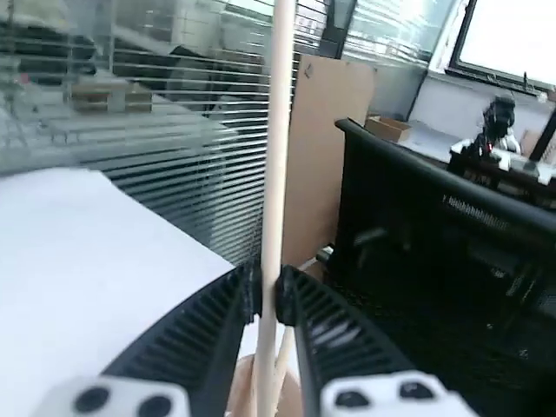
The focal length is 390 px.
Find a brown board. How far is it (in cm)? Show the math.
Pixel: (325, 148)
Edges: (307, 260), (339, 60)
Apparent size = √((339 - 307)² + (260 - 60)²) = 203 px
Actual size ≈ 65.8 cm
Depth = focal length × actual size / apparent size = 390 × 65.8 / 203 = 126.4 cm
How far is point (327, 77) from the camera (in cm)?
115.5
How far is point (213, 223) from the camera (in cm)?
113.3
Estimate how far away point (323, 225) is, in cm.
136.3
